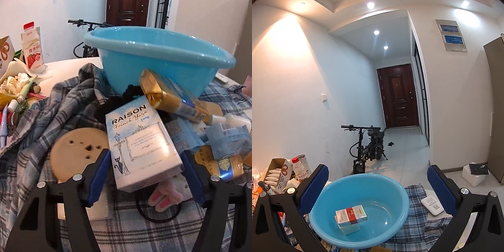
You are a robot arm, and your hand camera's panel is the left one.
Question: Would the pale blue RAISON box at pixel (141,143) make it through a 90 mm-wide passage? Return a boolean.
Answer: True

